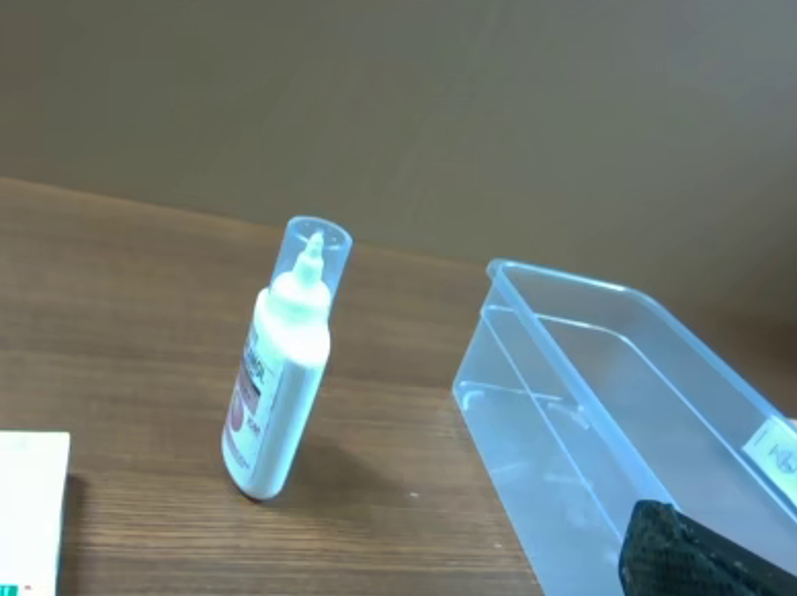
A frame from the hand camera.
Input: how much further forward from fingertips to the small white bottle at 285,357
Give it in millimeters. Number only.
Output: 176
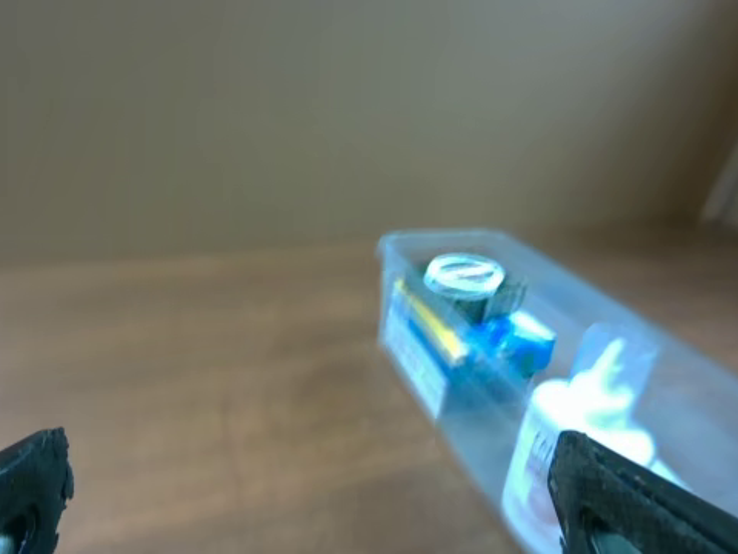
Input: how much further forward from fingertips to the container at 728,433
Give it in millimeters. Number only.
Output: 225
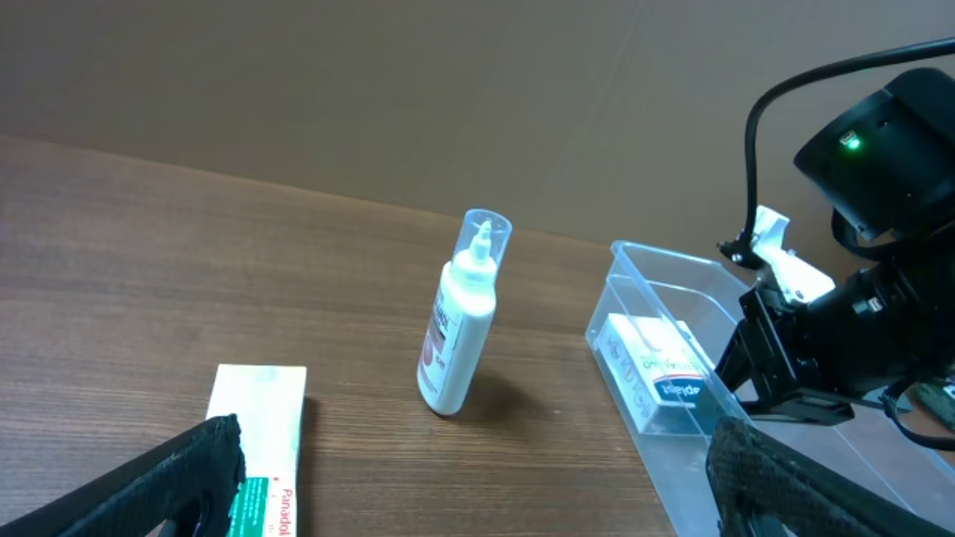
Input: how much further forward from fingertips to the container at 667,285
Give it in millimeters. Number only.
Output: 337
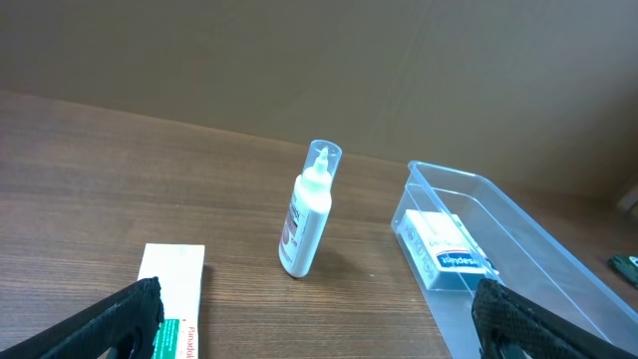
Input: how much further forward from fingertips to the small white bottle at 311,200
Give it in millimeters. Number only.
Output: 180
